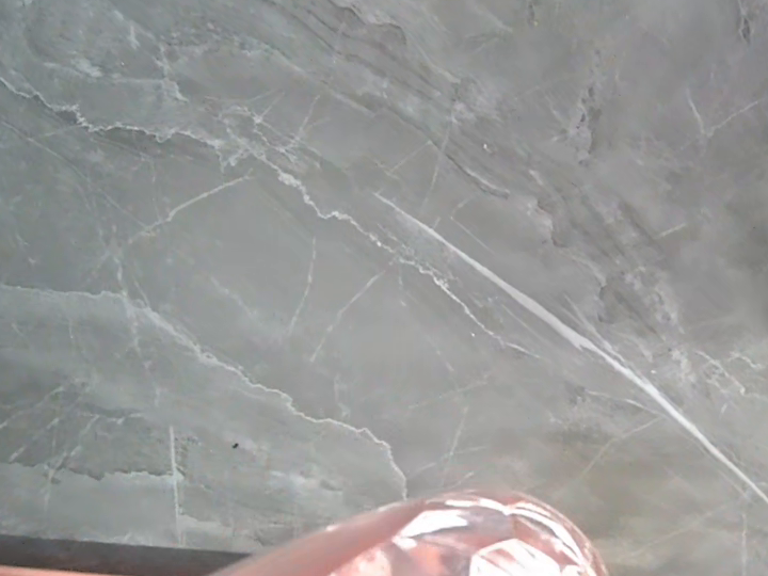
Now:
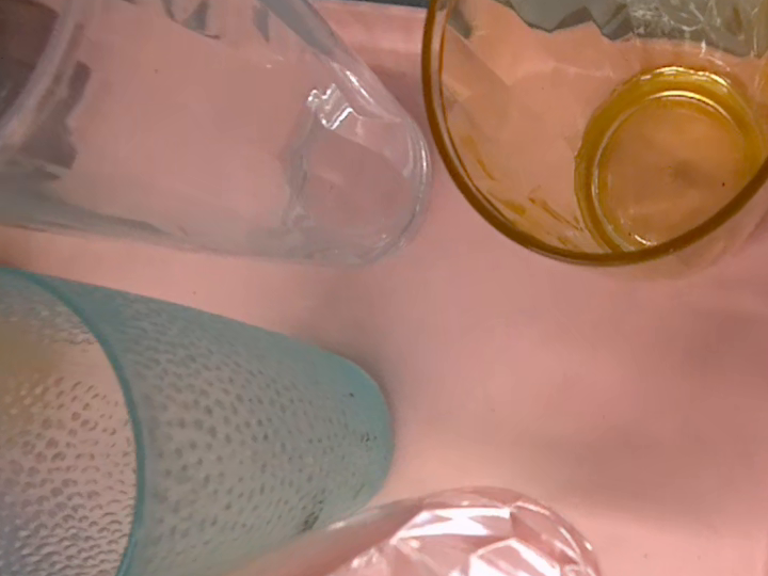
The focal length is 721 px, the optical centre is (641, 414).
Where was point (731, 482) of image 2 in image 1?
out of view
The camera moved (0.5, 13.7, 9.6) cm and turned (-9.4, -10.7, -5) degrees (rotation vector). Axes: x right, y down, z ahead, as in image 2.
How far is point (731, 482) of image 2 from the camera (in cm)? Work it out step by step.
Same point in image 1: out of view, so can't triangulate
Estimated depth: about 23.6 cm
